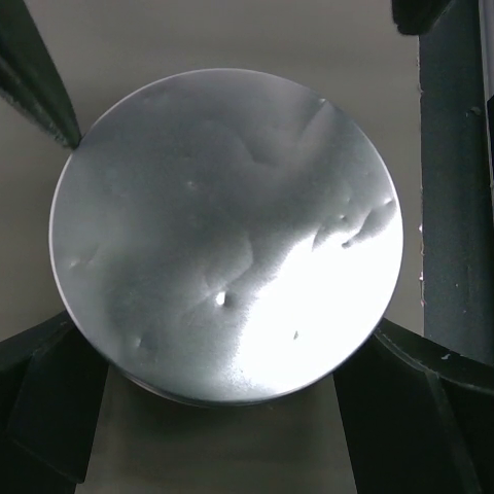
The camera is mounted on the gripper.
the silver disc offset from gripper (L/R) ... Right 2mm
